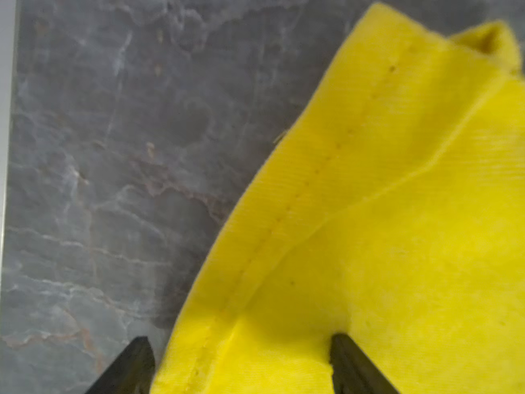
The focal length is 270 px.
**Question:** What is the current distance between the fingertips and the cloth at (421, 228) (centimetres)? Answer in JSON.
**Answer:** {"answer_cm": 7.1}

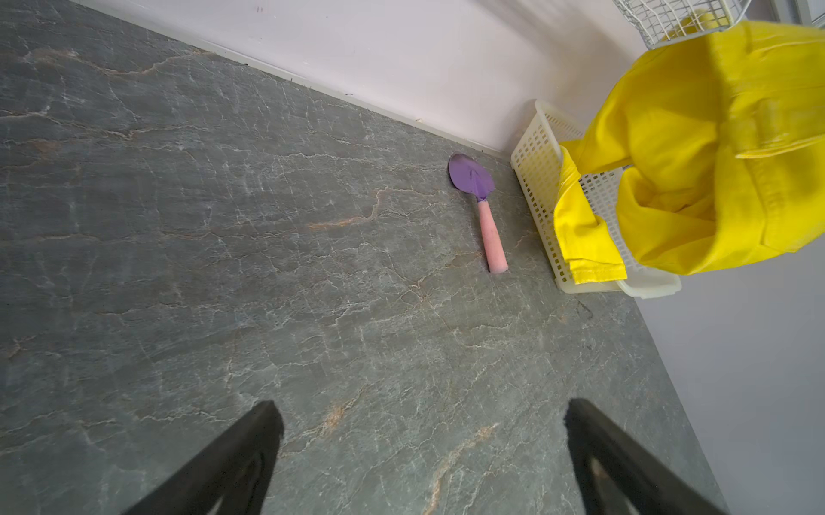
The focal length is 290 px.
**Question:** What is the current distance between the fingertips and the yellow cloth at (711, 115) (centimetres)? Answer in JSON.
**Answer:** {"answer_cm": 44.2}

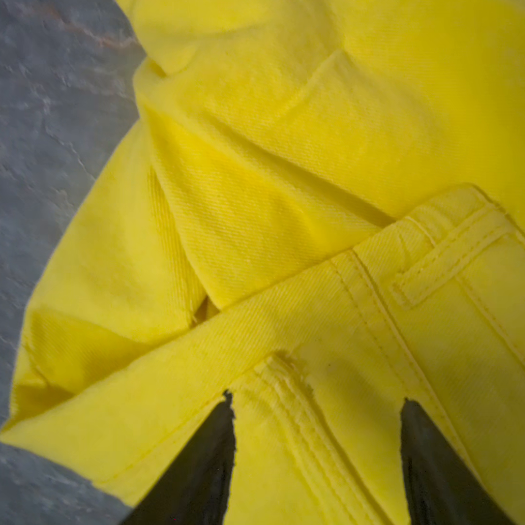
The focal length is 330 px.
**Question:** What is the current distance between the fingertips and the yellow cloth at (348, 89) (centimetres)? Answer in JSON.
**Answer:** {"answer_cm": 12.0}

